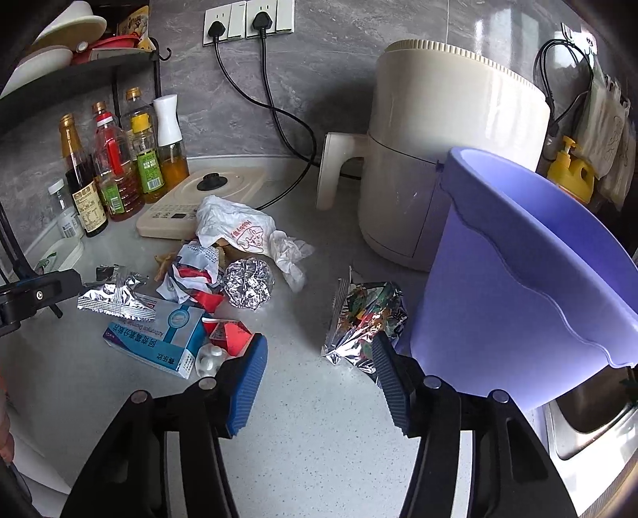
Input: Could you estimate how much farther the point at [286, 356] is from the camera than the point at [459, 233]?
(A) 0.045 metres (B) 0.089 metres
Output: B
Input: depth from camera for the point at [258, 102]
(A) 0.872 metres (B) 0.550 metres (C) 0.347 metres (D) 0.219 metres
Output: C
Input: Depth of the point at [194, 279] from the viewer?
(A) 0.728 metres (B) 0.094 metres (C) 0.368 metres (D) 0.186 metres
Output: D
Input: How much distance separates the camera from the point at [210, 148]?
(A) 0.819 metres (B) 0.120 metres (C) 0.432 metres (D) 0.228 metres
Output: C
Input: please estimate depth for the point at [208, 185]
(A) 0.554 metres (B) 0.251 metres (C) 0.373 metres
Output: C
